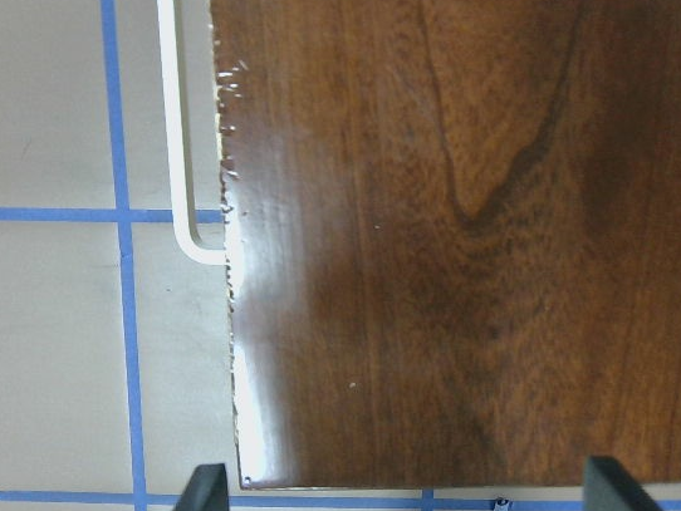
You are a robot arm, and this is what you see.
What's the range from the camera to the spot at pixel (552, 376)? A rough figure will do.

0.24 m

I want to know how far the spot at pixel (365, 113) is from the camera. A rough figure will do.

0.22 m

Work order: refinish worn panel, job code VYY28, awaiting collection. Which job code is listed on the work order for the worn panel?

VYY28

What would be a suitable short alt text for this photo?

Glossy brown wooden panel on taped floor

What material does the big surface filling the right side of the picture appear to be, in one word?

Wood

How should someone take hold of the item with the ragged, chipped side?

Grip it away from the chipped edge, which could splinter or scratch.

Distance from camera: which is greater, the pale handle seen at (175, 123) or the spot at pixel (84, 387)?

the spot at pixel (84, 387)

